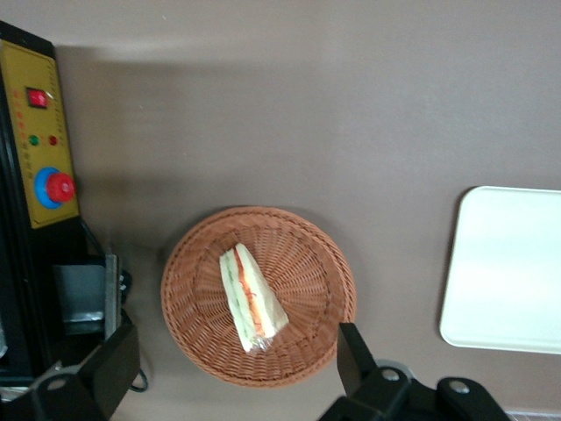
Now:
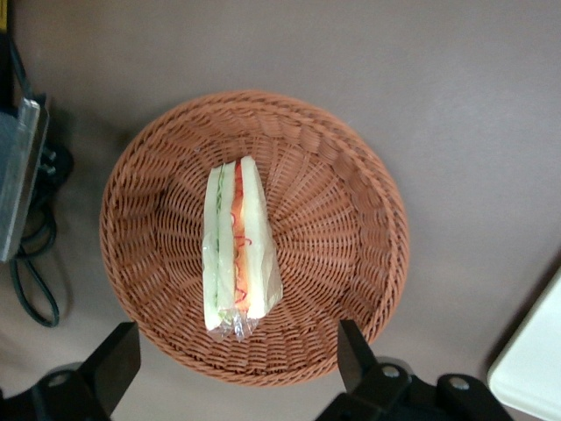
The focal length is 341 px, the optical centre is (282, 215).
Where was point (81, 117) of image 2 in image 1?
[130, 249]
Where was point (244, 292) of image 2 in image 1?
[259, 324]
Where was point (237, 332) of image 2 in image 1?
[263, 348]
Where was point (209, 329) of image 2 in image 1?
[248, 353]
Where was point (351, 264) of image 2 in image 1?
[323, 286]
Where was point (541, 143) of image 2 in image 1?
[408, 179]
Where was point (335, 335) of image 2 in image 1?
[329, 335]
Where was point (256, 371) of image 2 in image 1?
[286, 374]
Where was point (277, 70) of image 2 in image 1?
[240, 186]
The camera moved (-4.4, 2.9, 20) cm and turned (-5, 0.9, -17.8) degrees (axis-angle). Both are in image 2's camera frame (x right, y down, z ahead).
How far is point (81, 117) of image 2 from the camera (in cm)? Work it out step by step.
Match in image 1: (130, 249)
Lens distortion: small
Corrected for the turn = (130, 249) rotated by (5, -0.9, 17.8) degrees = (125, 170)
Parallax in y = 170 - 117 = 53 px
Pixels from centre = 170 - 215 = -45 px
Depth = (focal length · move down - pixels from centre · move ahead) / parallax = (341 · 2.9 - (-45) · 20) / 53 = (988.9 - (-900)) / 53 = 1888.9 / 53 = 35.6 cm
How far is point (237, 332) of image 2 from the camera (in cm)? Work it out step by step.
Match in image 1: (263, 348)
Lens distortion: small
Corrected for the turn = (263, 348) rotated by (5, -0.9, 17.8) degrees = (224, 303)
Parallax in y = 303 - 332 = -29 px
Pixels from centre = 303 - 215 = 88 px
Depth = (focal length · move down - pixels from centre · move ahead) / parallax = (341 · 2.9 - 88 · 20) / (-29) = (988.9 - 1760) / (-29) = -771.1 / (-29) = 26.6 cm
